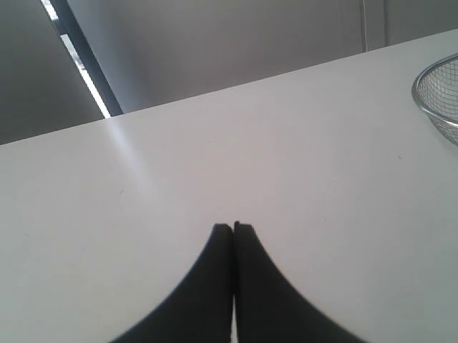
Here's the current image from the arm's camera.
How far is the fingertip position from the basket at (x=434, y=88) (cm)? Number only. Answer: 42
